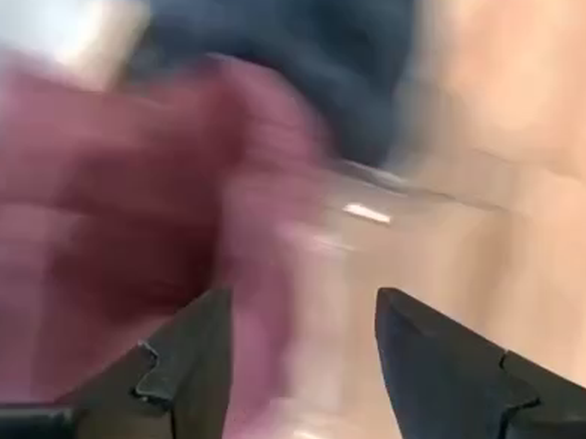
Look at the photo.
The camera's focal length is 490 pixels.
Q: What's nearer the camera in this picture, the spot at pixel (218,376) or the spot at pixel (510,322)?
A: The spot at pixel (218,376)
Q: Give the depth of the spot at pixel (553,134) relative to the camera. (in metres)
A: 0.436 metres
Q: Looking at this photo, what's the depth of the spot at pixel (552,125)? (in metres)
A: 0.439 metres
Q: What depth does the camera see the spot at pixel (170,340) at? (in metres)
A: 0.075 metres
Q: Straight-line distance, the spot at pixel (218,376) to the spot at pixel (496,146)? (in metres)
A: 0.404 metres
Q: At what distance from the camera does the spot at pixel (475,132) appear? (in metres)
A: 0.431 metres
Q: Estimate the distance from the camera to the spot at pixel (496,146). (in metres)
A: 0.429 metres
